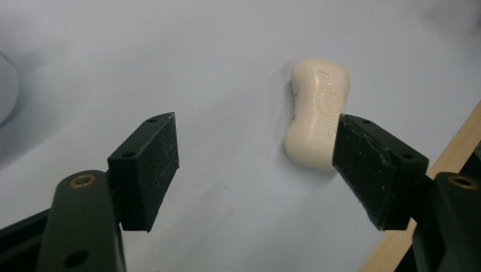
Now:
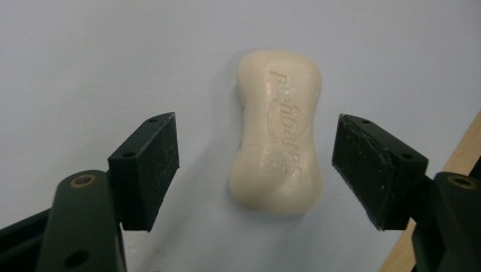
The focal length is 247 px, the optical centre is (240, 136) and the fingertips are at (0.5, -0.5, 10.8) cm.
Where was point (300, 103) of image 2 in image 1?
[337, 92]
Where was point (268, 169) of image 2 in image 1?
[316, 130]
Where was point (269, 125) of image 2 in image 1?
[317, 103]
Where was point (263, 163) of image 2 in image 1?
[313, 126]
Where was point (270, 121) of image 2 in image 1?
[318, 100]
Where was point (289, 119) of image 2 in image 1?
[330, 101]
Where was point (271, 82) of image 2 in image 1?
[319, 76]
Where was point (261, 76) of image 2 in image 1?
[312, 72]
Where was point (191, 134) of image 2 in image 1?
[255, 111]
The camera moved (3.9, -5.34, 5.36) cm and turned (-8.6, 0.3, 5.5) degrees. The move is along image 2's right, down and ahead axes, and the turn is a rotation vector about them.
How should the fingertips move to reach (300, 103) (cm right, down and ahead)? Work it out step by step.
Match in image 1: (337, 92)
Lens distortion: small
Without the rotation = (337, 92) rotated by (8.6, -0.3, -5.5) degrees = (333, 43)
Disparity in y = 43 - 103 = -60 px
Pixels from centre = 43 - 136 = -93 px
Depth = (focal length · move down - pixels from centre · move ahead) / disparity = (247 · (-5.34) - (-93) · 5.36) / (-60) = (-1318.98 - (-498.48)) / (-60) = -820.5 / (-60) = 13.7 cm
Right of the camera = (x - centre x) · depth / focal length = (300 - 240) · 13.7 / 247 = 3.3 cm
Down from the camera = (y - centre y) · depth / focal length = (103 - 136) · 13.7 / 247 = -1.8 cm
Offset = (right, down, depth) - fingertips = (3.3, -1.8, 13.7) - (0.5, -0.5, 10.8) = (2.8, -1.3, 2.9) cm
Between the fingers? no
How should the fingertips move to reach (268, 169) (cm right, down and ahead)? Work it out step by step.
Match in image 1: (316, 130)
Lens distortion: small
Without the rotation = (316, 130) rotated by (8.6, -0.3, -5.5) degrees = (313, 85)
Disparity in y = 85 - 169 = -84 px
Pixels from centre = 85 - 136 = -51 px
Depth = (focal length · move down - pixels from centre · move ahead) / disparity = (247 · (-5.34) - (-51) · 5.36) / (-84) = (-1318.98 - (-273.36)) / (-84) = -1045.62 / (-84) = 12.4 cm
Right of the camera = (x - centre x) · depth / focal length = (268 - 240) · 12.4 / 247 = 1.4 cm
Down from the camera = (y - centre y) · depth / focal length = (169 - 136) · 12.4 / 247 = 1.7 cm
Offset = (right, down, depth) - fingertips = (1.4, 1.7, 12.4) - (0.5, -0.5, 10.8) = (0.9, 2.2, 1.6) cm
Between the fingers? no
